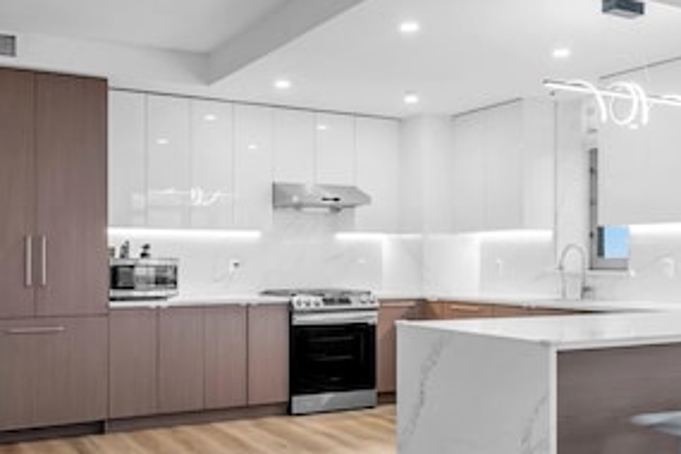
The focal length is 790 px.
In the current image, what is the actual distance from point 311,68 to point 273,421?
2.57 meters

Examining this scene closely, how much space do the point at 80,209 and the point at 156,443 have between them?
165 centimetres

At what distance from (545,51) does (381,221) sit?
2.63 metres

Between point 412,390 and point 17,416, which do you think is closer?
point 412,390

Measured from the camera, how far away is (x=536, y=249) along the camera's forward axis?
6378 mm

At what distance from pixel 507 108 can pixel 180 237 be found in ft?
9.25

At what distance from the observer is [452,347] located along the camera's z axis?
3.13 m

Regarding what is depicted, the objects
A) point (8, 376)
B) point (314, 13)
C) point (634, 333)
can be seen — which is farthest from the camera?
point (8, 376)

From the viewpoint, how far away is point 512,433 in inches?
111

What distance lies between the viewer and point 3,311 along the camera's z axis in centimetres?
506

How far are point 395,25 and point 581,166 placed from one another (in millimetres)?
2486

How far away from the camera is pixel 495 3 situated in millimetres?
3798

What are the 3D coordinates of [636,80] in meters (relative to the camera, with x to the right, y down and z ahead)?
(1.96, -0.97, 5.30)

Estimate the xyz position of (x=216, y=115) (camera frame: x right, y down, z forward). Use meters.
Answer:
(-0.98, -0.87, 6.23)

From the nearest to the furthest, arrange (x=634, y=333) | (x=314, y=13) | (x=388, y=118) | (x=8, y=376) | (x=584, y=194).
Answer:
1. (x=634, y=333)
2. (x=314, y=13)
3. (x=8, y=376)
4. (x=584, y=194)
5. (x=388, y=118)

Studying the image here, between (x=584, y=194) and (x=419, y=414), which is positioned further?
(x=584, y=194)

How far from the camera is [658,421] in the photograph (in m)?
2.80

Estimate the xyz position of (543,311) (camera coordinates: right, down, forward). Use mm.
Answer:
(1406, 590, 5498)

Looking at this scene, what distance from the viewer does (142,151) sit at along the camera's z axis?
592 centimetres

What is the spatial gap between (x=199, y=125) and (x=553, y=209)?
2.81 m

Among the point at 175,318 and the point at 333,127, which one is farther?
the point at 333,127

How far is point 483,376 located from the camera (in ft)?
9.77

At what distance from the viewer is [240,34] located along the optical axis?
5.20m
